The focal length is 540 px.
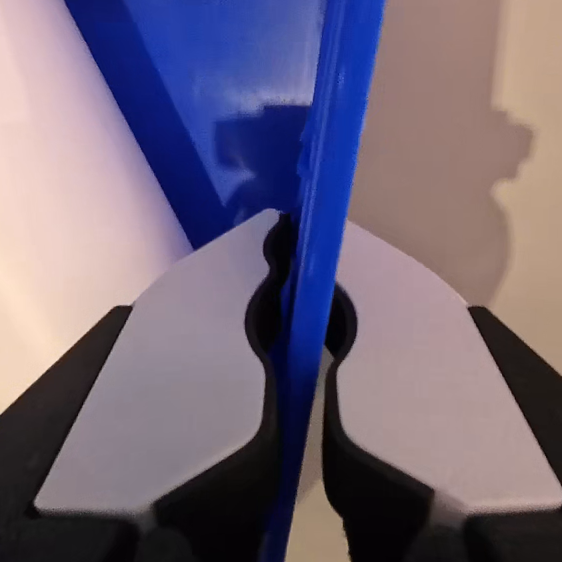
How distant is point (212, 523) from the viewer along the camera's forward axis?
0.073 m

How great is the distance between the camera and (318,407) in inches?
8.42

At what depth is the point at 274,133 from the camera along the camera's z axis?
163 millimetres

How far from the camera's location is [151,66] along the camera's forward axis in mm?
162

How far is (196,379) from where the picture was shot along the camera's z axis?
0.084 m

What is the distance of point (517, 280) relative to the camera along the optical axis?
179 mm

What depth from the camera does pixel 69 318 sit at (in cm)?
14.7

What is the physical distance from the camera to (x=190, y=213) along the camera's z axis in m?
0.183

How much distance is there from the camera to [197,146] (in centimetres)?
17.1
